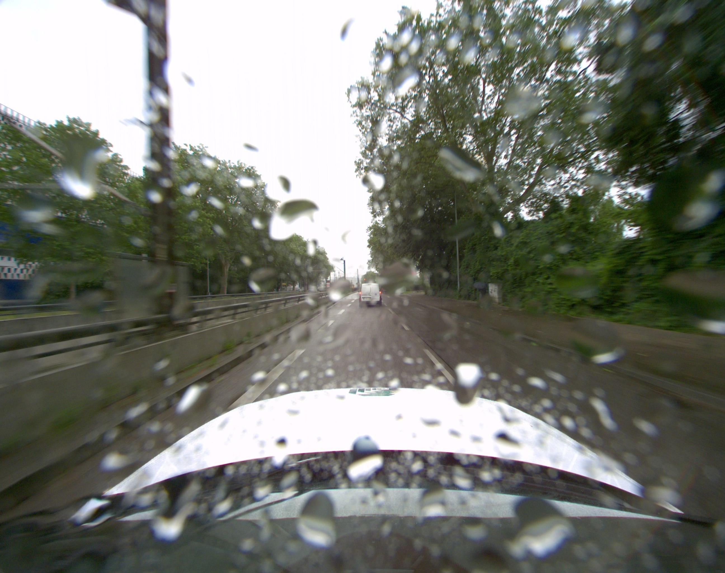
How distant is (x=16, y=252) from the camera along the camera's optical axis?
22.3m

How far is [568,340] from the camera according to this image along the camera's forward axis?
6.75 metres

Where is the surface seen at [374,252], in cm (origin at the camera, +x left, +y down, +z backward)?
(-172, -735, -6241)

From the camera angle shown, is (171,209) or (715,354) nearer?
(171,209)

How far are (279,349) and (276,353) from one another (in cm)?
16

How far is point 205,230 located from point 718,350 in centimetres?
3973

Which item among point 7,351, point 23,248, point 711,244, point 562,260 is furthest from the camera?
point 23,248

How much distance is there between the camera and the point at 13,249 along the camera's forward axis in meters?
22.9

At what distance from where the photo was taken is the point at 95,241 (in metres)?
23.0

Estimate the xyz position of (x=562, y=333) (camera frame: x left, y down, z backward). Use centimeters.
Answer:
(-548, 136, -761)

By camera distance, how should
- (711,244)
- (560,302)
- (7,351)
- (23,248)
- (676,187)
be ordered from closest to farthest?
(711,244) → (676,187) → (7,351) → (560,302) → (23,248)

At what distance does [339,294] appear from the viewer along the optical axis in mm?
35545

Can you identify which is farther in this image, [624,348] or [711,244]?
[711,244]

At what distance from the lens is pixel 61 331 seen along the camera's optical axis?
32.1 feet

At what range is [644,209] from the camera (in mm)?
8350

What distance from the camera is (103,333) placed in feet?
37.1

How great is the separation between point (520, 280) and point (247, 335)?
1474 centimetres

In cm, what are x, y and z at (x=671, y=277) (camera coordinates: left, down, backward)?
(-919, -20, -820)

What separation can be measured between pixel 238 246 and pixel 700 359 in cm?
4920

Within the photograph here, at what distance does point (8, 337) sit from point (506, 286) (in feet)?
70.0

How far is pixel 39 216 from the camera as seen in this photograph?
20.5 meters

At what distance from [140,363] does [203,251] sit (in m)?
35.1

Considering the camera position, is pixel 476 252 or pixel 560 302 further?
pixel 476 252
